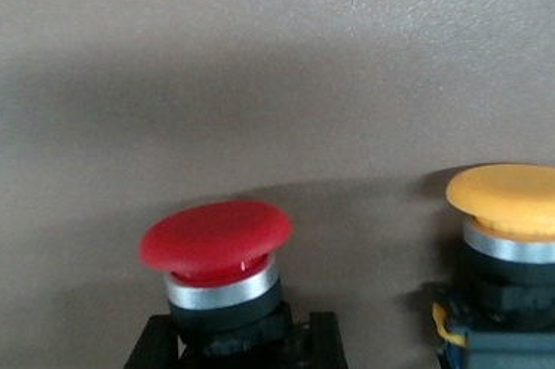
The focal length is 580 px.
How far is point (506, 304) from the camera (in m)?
0.142
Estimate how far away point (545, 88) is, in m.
0.158
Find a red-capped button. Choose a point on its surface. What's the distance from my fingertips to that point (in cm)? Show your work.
Where the fingertips would meet: pixel (241, 344), depth ≈ 16.4 cm
Red-capped button: pixel (218, 243), depth ≈ 13.6 cm
Ahead = object depth - fingertip depth = 13.6 - 16.4 = -2.8 cm
Right of the fingertips ≈ -0.4 cm
Down from the fingertips ≈ -3.4 cm
Distance = √(ahead² + right² + down²) = √((-2.8)² + (-0.4)² + (-3.4)²) = 4.4 cm
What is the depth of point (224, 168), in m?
0.168
